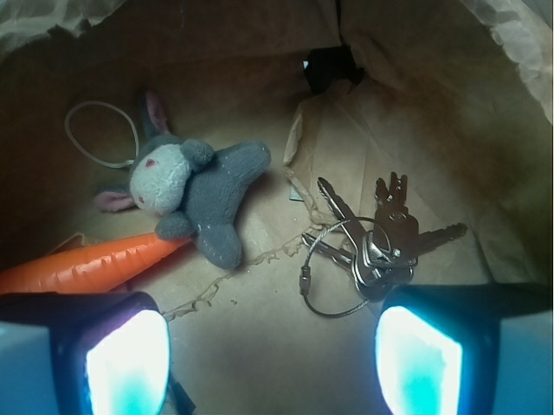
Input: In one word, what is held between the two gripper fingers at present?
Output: Nothing
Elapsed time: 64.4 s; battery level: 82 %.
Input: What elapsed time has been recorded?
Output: 64.4 s
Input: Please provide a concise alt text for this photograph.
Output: A plush animal, a shiny orange object and a bunch of keys lie in a brown paper-like container before two gripper fingers.
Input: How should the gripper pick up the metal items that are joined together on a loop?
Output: It should close on the loop or on several of the items at once, so that the bunch lifts together without slipping.
Input: What's the z-distance of the grey plush bunny at pixel <203, 186> from the camera?
Output: 0.125 metres
